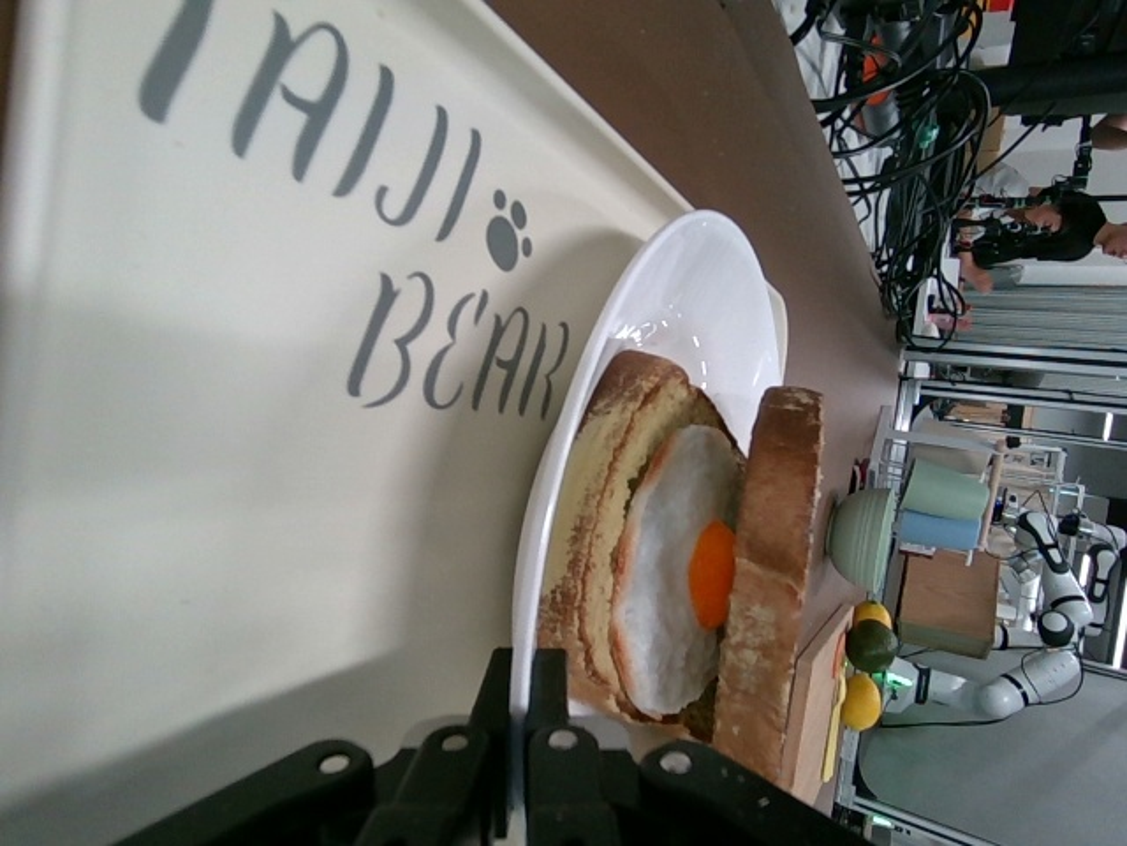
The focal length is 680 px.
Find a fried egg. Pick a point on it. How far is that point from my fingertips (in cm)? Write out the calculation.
Where the fingertips would meet: at (526, 688), depth ~ 16.4 cm
Fried egg: at (675, 550), depth ~ 19.7 cm
Forward = object depth - fingertip depth = 19.7 - 16.4 = 3.3 cm
Right of the fingertips ~ 4.1 cm
Down from the fingertips ~ -2.8 cm
Straight-line distance = sqrt(forward**2 + right**2 + down**2) = sqrt(3.3**2 + 4.1**2 + (-2.8)**2) = 6.0 cm
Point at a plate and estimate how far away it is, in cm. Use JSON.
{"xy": [694, 300], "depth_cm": 23.9}
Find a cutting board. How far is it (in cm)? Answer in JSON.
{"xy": [819, 661], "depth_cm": 74.1}
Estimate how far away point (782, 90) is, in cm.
38.0
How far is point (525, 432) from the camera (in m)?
0.193
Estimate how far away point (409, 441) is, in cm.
15.3
